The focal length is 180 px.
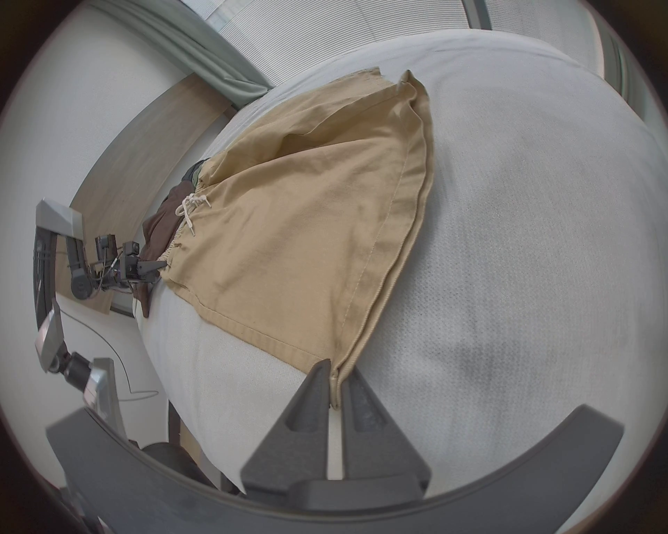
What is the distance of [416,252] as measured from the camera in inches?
3.79

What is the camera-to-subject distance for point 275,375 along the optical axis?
11.2 cm

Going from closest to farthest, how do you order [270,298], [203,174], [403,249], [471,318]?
[471,318], [403,249], [270,298], [203,174]

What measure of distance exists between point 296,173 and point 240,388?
0.692ft

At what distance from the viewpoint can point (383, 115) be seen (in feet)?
0.442

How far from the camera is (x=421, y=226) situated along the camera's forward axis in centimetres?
9.8

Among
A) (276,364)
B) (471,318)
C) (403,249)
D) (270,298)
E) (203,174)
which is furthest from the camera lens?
(203,174)

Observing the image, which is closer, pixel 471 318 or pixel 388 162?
pixel 471 318

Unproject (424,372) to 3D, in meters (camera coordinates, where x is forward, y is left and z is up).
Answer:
(0.074, -0.045, -0.051)

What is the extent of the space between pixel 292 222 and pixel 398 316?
0.114 m

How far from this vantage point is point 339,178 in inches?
5.62

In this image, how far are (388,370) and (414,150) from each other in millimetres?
142

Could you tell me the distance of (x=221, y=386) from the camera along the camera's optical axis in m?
0.130

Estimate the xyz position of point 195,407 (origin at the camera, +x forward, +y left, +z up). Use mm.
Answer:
(137, 154, -157)

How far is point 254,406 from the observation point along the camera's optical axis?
10.8cm

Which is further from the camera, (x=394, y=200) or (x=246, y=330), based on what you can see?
(x=246, y=330)

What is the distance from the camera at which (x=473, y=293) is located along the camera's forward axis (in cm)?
7.5

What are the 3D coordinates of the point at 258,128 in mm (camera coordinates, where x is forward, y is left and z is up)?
(204, 104, 195)

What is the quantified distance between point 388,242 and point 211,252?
218 mm

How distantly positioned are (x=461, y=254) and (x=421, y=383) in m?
0.070

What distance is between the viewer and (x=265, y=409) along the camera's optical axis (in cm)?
10.3

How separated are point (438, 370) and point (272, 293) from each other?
0.405 feet

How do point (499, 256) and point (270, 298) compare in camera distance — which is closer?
point (499, 256)
